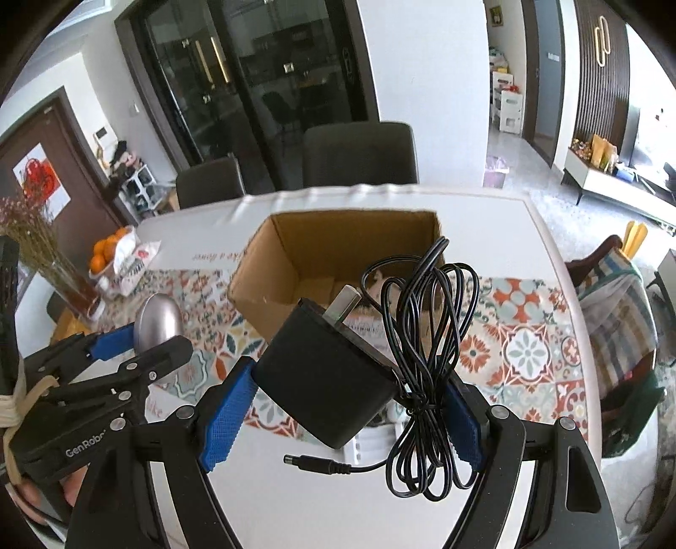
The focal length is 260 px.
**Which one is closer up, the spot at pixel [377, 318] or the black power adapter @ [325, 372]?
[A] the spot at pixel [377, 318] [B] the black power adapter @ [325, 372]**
[B] the black power adapter @ [325, 372]

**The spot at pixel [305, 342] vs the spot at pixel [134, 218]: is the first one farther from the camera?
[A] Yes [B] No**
[B] No

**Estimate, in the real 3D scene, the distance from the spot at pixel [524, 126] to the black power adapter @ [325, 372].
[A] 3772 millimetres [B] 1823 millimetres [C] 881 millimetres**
[A] 3772 millimetres

